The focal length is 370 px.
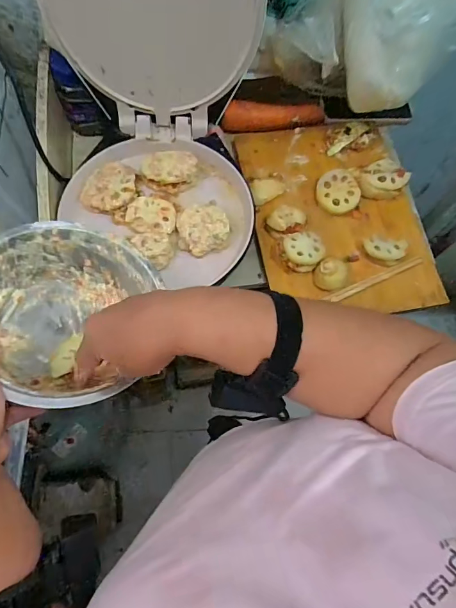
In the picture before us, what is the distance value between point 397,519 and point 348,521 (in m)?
0.031

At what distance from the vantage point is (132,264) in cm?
45.1

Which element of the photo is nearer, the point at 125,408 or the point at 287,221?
the point at 287,221

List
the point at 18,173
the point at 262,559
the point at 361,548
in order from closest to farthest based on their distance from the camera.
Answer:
the point at 361,548
the point at 262,559
the point at 18,173

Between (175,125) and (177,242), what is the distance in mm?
194

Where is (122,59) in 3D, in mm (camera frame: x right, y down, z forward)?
(-148, -344, 526)

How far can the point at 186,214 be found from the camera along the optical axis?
53.0 cm

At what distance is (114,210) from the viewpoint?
543 millimetres

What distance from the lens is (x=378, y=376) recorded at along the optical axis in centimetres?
31.0

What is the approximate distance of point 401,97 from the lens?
1.657ft

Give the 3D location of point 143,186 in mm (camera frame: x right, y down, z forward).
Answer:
(-128, -179, 570)

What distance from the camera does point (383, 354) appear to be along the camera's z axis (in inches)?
12.37

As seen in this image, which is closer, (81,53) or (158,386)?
(81,53)

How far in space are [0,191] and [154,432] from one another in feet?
2.111

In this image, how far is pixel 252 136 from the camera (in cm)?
64.9

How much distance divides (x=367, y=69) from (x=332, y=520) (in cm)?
51.7

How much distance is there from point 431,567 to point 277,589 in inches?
3.50

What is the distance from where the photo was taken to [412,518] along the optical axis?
200mm

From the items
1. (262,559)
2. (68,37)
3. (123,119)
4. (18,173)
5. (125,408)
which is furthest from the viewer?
(125,408)

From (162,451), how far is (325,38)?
2.962ft

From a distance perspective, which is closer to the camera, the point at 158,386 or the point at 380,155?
the point at 380,155

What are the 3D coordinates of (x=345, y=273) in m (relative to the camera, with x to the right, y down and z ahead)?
(0.170, -0.044, 0.542)

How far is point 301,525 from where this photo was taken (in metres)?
0.244
